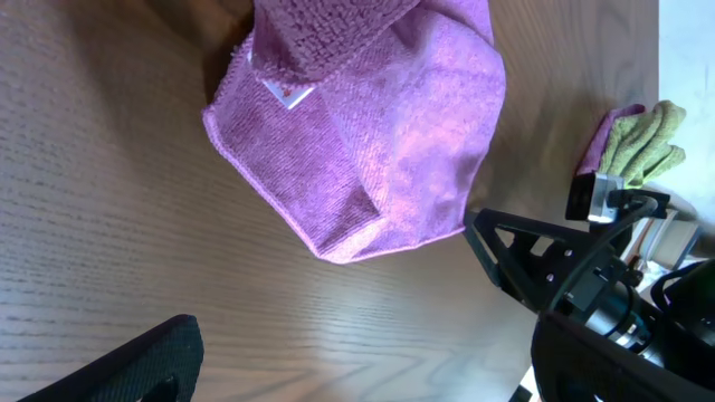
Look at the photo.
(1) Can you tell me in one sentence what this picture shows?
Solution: A purple cloth lies on a wooden tabletop, with a black robotic gripper touching or near its edge and more cloth off to the right.
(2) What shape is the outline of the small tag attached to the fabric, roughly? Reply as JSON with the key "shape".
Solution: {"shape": "rectangular"}
(3) I want to know how far point (670,268) is from the cloth at (369,134). Answer in cm.
Solution: 136.1
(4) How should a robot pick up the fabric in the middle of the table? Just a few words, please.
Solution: Pinch an edge and lift gently.
(5) Estimate how far from the lens the cloth at (369,134) is. Answer in cm.
Solution: 17.3
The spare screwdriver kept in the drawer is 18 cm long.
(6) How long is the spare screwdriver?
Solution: The spare screwdriver is 18 cm long.
(7) Give an estimate of the distance between point (680,236) and point (657,209). Answer in cm.
Solution: 108.7
